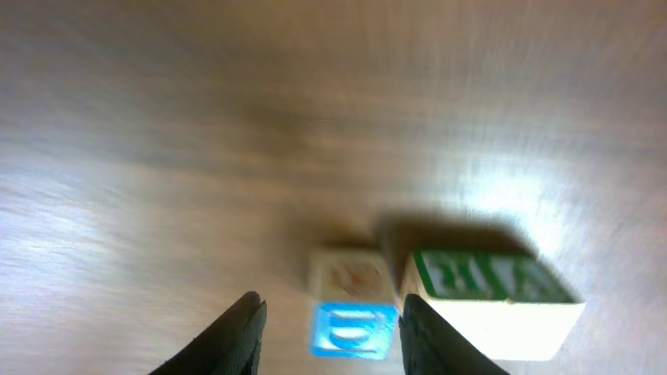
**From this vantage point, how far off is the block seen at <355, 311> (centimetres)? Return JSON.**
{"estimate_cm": 11.3}

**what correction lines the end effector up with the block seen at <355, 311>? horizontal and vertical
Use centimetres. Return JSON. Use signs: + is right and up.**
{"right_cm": 0.9, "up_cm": -1.4}

